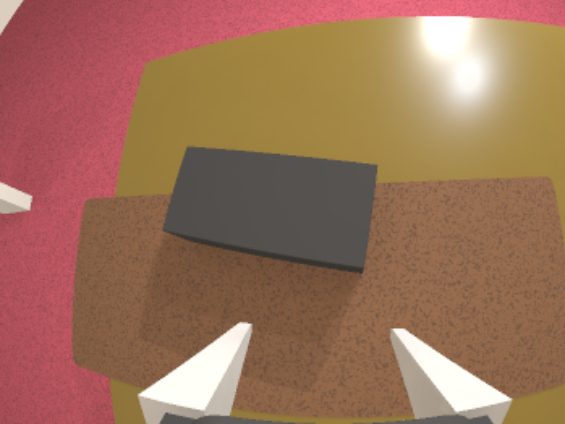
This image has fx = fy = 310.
* **point (88, 70)/the box @ (276, 206) closer to camera:** the box @ (276, 206)
* **true distance point (175, 39) to the box @ (276, 206):** 1.58 m
* **viewer distance to point (326, 4):** 1.26 m
* **point (83, 175) depth value:** 1.32 m
* **est. distance point (96, 170) to point (88, 70):** 0.82 m
* **point (245, 13) distance from lens:** 1.36 m
